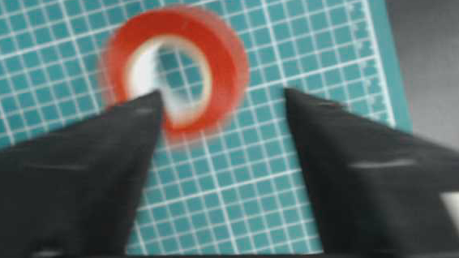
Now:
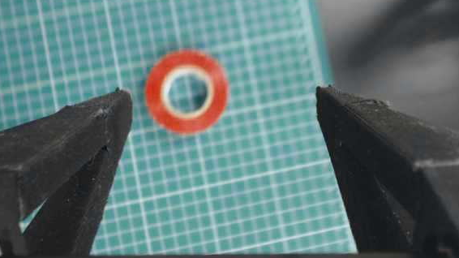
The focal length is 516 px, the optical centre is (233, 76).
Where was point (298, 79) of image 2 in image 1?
[343, 34]
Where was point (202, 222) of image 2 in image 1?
[216, 234]
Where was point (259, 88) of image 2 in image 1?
[283, 53]
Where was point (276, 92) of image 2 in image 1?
[310, 57]
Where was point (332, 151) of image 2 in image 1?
on the gripper
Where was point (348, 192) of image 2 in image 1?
on the gripper
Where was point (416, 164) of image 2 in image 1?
on the gripper
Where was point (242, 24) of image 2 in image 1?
out of view
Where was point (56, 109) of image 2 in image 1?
out of view
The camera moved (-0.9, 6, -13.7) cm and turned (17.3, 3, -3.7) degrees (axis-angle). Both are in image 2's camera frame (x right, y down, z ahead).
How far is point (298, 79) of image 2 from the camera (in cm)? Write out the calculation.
In image 1: (343, 34)
Lens distortion: small
Corrected for the turn = (343, 34) rotated by (-17.3, -3, 3.7) degrees = (314, 198)
Parallax in y = 198 - 79 = 119 px
Pixels from centre = 198 - 76 = 122 px
Depth = (focal length * move down - pixels from centre * move ahead) / parallax = (516 * 6 - 122 * (-13.7)) / 119 = (3096 - (-1671.4)) / 119 = 4767.4 / 119 = 40.1 cm
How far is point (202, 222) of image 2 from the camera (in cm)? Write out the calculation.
In image 1: (216, 234)
Lens distortion: small
Corrected for the turn = (216, 234) rotated by (-17.3, -3, 3.7) degrees = (166, 427)
Parallax in y = 427 - 222 = 205 px
Pixels from centre = 427 - 76 = 351 px
Depth = (focal length * move down - pixels from centre * move ahead) / parallax = (516 * 6 - 351 * (-13.7)) / 205 = (3096 - (-4808.7)) / 205 = 7904.7 / 205 = 38.6 cm
